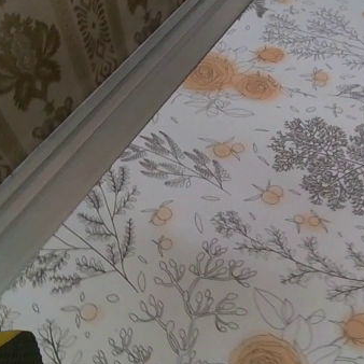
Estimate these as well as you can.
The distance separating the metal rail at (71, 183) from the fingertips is 20.8 centimeters.
